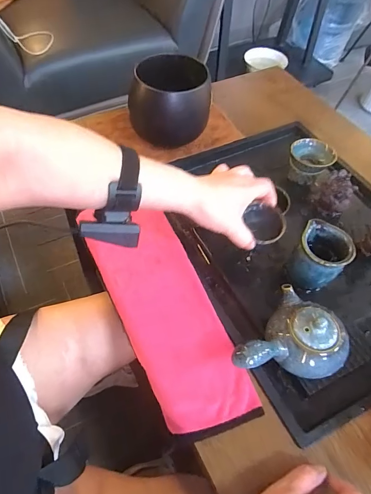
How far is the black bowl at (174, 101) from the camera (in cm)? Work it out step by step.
Edges: (168, 53), (168, 149)
Real size ~ 17.0 cm
Size in the image = 149 - 53 = 96 px
Focal length ~ 330 px
Distance = focal length * real size / size in the image = 330 * 17.0 / 96 = 58.4 cm
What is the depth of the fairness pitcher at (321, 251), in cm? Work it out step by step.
Edges: (337, 226), (305, 291)
Real size ~ 10.1 cm
Size in the image = sqrt((337 - 305)**2 + (291 - 226)**2) = 72 px
Distance = focal length * real size / size in the image = 330 * 10.1 / 72 = 46.3 cm
